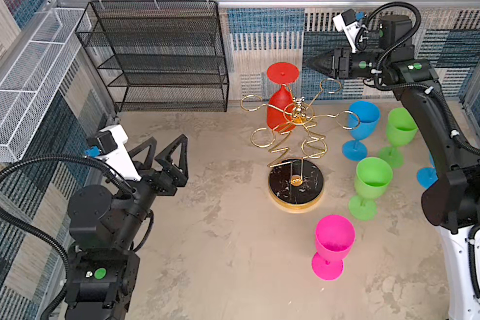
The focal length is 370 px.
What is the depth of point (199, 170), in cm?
106.5
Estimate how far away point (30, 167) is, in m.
0.861
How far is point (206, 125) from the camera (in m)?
1.178
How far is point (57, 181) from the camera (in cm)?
96.1
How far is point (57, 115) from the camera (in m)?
0.967
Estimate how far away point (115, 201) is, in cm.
49.4
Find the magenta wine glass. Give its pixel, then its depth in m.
(335, 234), 0.796 m
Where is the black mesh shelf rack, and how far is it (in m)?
(164, 54), 1.115 m
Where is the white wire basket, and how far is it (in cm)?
(6, 127), 72.2 cm
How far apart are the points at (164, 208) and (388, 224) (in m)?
0.586
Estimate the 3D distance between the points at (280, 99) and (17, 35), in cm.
60.5
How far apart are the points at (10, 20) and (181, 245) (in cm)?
63.7
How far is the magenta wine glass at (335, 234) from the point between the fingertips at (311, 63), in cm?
38.5
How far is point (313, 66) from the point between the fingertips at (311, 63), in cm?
3.8
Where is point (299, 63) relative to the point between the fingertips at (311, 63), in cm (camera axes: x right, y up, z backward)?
-2.4, 0.7, -3.2
